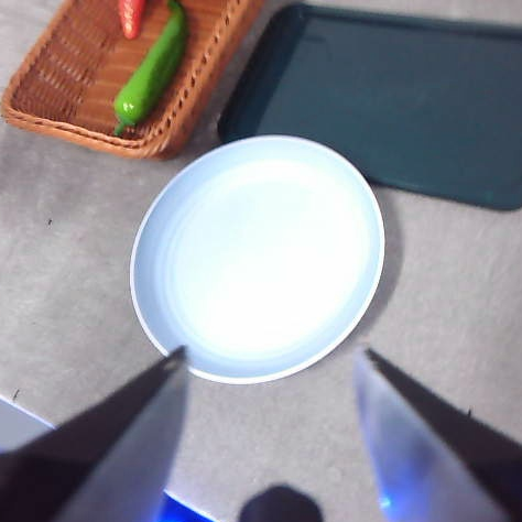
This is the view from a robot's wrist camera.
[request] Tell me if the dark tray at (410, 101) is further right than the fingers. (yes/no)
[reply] Yes
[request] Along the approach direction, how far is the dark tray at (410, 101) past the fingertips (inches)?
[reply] 12.6
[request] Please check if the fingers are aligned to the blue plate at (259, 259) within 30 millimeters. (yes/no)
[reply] No
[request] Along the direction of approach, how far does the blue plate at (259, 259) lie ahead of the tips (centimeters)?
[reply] 26.4
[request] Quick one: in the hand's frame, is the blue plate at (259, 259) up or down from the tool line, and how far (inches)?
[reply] down: 2.7
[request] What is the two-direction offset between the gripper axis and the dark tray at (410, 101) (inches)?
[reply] right: 4.4; up: 1.9
